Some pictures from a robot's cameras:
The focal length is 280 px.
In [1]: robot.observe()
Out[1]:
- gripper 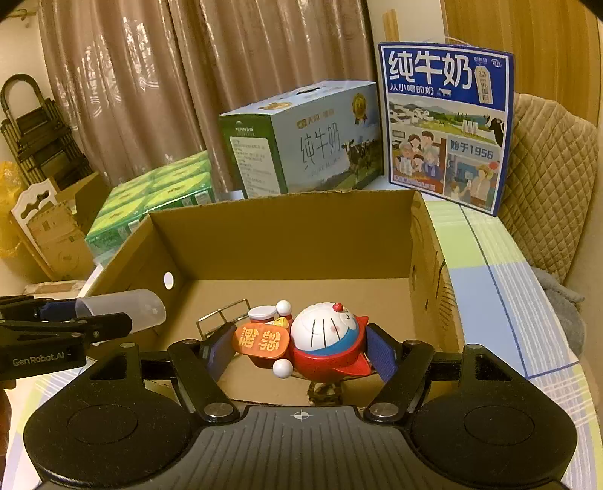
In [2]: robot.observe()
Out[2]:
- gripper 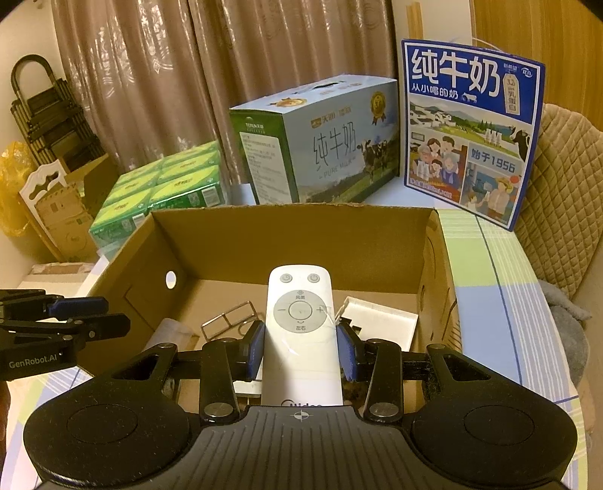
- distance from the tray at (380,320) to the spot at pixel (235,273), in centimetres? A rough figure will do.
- 20 cm
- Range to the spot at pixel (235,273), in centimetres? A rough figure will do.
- 37 cm
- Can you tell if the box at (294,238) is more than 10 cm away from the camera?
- Yep
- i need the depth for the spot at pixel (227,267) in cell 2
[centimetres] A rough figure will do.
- 37 cm
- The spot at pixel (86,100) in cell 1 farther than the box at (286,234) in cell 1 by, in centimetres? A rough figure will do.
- 78 cm
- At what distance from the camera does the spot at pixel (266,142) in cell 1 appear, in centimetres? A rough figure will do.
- 35 cm
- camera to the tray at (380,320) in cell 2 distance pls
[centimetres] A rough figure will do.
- 31 cm
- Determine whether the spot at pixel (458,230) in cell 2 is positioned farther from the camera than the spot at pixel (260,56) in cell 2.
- Nope
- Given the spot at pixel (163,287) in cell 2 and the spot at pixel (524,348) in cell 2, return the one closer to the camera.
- The spot at pixel (524,348) in cell 2
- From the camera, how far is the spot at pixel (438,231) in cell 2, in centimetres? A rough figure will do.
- 22 cm
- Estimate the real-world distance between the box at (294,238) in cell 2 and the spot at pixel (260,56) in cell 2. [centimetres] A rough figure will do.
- 121 cm
